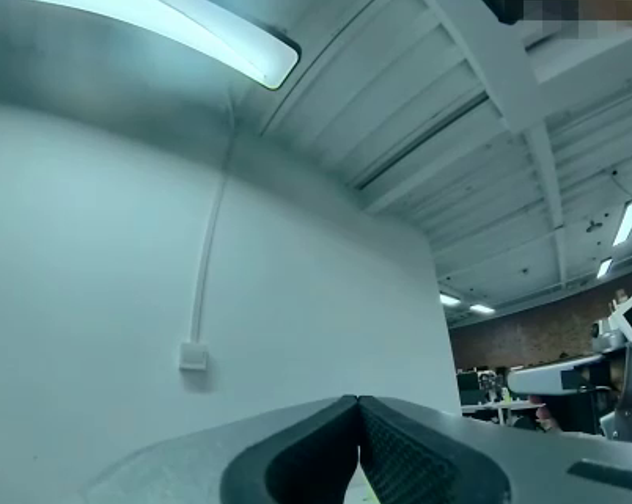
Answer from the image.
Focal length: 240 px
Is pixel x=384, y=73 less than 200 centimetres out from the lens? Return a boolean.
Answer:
true
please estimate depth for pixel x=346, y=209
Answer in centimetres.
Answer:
169.6 centimetres
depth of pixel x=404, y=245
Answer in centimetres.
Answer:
201.5 centimetres
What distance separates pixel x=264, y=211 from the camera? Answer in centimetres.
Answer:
125.0 centimetres
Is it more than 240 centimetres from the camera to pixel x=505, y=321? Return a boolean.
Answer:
true
